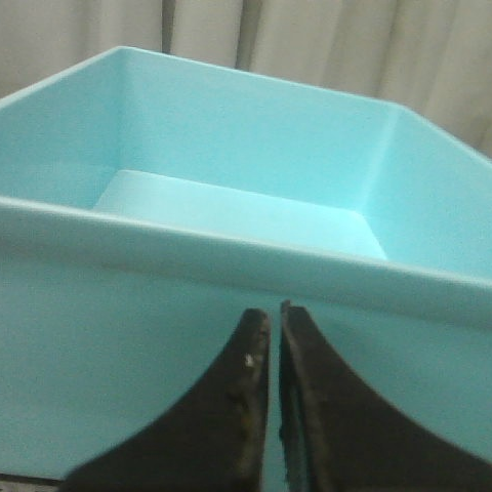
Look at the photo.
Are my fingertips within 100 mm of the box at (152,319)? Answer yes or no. yes
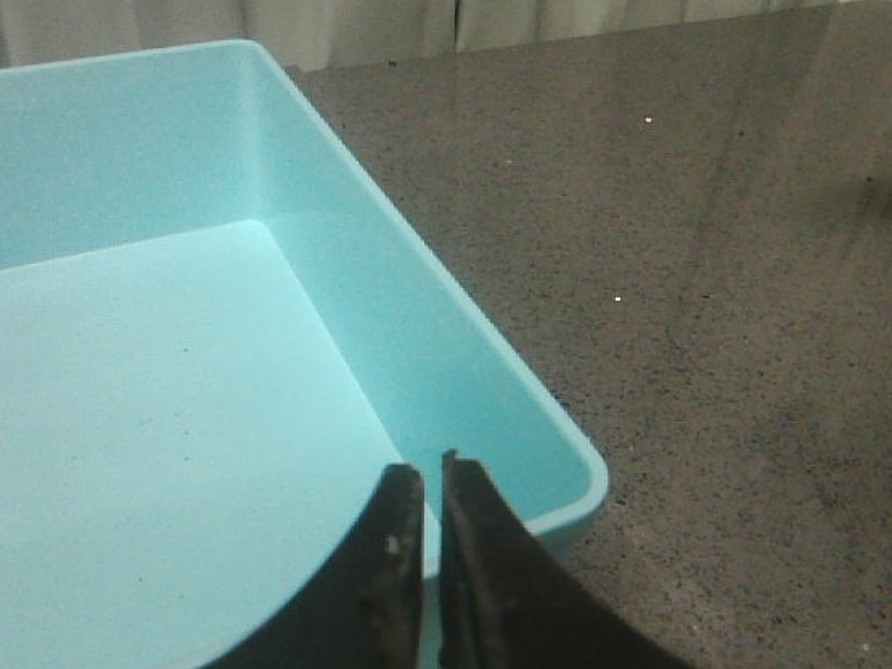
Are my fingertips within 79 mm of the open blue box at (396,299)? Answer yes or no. no
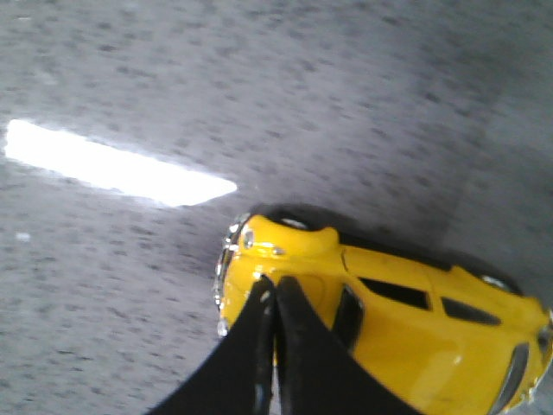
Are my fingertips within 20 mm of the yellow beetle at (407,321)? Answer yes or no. no
